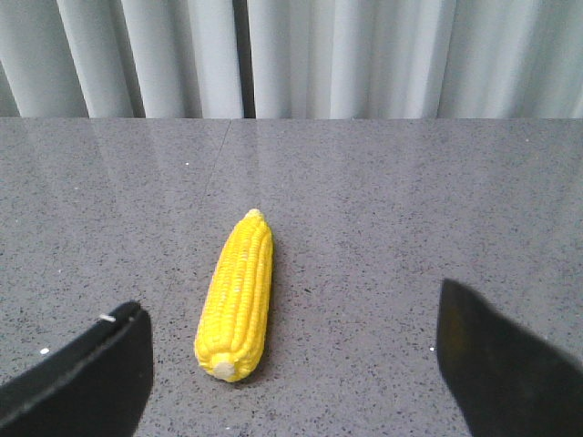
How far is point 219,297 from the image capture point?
327mm

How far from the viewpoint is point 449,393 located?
1.029ft

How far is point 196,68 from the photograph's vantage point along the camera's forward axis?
68.2 cm

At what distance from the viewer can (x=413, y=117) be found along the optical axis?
0.69 m

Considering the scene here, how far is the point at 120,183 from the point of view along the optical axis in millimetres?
548

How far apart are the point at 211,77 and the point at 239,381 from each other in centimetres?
48.0

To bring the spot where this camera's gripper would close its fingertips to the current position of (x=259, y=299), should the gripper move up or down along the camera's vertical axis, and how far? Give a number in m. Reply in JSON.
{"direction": "down", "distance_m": 0.036}

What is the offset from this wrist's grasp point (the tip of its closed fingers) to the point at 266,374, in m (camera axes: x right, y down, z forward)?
(-0.019, 0.090, 0.213)

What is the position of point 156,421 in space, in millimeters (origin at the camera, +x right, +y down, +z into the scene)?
(-88, 142, 302)

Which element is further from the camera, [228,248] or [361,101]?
[361,101]

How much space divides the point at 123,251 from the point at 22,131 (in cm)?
36.0

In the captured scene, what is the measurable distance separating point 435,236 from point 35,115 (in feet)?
2.07

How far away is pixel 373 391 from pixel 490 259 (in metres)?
0.19

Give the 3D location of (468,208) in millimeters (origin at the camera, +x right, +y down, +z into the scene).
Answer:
(197, 1, 493)

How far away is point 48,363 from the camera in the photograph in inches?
3.32

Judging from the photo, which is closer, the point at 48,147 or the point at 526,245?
the point at 526,245

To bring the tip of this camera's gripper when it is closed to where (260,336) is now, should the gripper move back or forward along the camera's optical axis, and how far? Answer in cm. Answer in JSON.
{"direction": "forward", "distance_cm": 20.1}

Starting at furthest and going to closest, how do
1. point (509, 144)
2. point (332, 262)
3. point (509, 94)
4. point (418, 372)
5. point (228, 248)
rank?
1. point (509, 94)
2. point (509, 144)
3. point (332, 262)
4. point (228, 248)
5. point (418, 372)

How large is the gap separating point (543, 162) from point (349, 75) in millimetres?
283

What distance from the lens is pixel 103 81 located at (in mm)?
684

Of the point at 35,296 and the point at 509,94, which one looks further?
the point at 509,94

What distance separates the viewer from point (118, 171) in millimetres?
571

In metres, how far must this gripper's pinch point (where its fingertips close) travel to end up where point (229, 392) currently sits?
0.23

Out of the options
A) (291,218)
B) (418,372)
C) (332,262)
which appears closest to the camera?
(418,372)

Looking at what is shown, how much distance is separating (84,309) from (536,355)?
37.6 centimetres

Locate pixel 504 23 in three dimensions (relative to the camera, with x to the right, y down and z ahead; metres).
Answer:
(0.294, -0.252, 0.617)

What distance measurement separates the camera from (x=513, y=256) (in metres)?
0.43
